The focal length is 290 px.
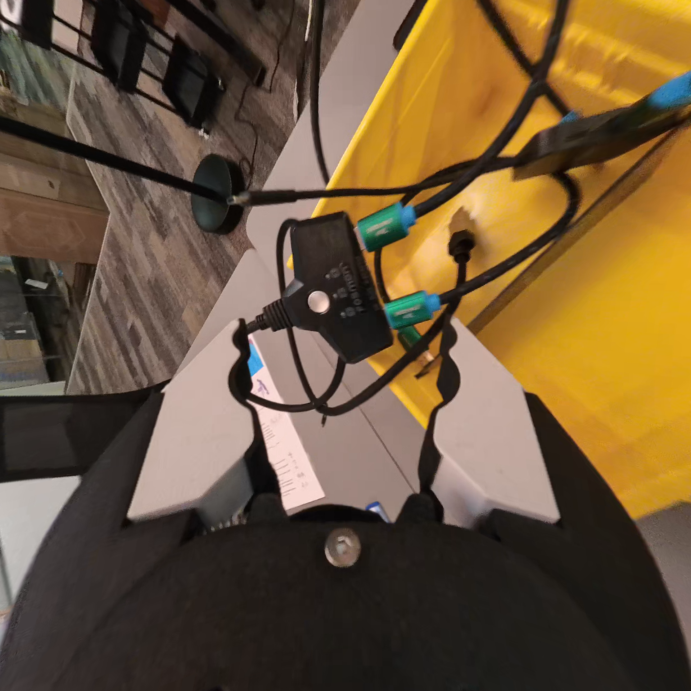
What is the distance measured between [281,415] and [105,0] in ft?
6.329

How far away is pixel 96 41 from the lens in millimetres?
1314

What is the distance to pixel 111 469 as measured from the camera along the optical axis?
6.5 centimetres

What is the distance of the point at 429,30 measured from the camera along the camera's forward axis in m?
0.172

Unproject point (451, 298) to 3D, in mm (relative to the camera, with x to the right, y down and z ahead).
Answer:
(62, -27, 169)

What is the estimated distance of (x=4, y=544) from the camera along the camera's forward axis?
299.5cm

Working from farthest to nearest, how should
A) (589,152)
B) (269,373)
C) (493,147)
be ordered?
(269,373) → (589,152) → (493,147)

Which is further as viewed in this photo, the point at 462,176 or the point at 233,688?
the point at 462,176

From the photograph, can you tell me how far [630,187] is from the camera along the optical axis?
0.579 ft

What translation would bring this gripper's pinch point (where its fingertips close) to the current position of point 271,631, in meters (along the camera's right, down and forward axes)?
(-0.010, 0.055, -0.111)

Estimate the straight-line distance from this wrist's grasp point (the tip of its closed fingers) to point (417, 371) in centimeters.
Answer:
9.8

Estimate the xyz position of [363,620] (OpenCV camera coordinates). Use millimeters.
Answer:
(3, 39, 41)

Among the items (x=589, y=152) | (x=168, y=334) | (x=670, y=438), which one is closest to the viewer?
(x=589, y=152)

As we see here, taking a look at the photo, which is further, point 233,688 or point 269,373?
point 269,373

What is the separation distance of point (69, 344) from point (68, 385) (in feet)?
2.025

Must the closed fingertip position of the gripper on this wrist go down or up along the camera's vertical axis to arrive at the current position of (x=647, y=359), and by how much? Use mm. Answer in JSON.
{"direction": "down", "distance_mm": 25}

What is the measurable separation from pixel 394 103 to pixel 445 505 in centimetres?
23.8

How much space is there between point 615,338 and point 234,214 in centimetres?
160.3

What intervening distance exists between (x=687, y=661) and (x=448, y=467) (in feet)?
0.128

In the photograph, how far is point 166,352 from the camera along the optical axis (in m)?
2.101

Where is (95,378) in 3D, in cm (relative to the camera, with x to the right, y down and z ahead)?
(-266.0, 35.4, 308.1)

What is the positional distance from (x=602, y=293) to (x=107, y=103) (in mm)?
3402

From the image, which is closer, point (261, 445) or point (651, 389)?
point (261, 445)

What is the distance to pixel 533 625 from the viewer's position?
4.1 centimetres

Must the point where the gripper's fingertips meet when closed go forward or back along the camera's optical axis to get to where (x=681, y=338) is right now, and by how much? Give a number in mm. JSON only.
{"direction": "forward", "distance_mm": 40}

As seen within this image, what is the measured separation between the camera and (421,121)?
0.217 meters

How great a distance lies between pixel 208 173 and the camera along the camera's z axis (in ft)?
4.857
